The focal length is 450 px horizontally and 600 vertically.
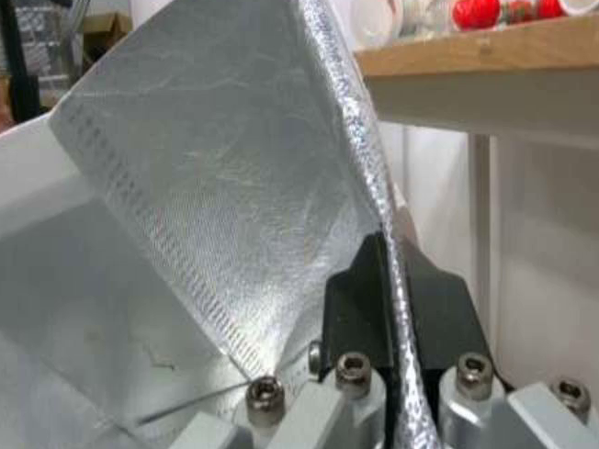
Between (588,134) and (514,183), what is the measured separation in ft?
2.894

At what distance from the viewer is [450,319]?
0.349 feet

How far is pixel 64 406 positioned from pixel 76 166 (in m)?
0.095

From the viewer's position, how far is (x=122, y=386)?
9.16 inches

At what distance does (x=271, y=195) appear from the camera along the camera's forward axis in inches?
7.62

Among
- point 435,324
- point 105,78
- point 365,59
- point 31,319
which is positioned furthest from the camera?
point 365,59

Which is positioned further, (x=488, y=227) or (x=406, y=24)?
(x=488, y=227)

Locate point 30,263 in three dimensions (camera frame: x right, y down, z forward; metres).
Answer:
(-0.117, 0.013, 0.209)

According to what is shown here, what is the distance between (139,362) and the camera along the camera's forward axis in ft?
0.750

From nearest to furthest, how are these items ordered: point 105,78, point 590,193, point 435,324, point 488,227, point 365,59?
point 435,324, point 105,78, point 365,59, point 590,193, point 488,227

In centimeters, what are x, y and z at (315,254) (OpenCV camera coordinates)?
(0.8, 1.0, 19.3)

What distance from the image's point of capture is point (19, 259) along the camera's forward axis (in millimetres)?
208

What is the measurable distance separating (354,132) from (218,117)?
7.3 centimetres

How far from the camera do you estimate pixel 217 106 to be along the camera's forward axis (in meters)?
0.187

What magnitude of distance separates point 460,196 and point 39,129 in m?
1.288

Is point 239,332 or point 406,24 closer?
point 239,332

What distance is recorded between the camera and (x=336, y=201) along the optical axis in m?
0.186

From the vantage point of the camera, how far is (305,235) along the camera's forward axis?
19.3cm

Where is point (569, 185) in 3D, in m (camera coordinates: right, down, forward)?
(0.618, -0.069, 0.958)

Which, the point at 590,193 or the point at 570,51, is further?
the point at 590,193

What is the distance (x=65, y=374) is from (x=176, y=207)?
0.307 ft

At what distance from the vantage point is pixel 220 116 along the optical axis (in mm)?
188
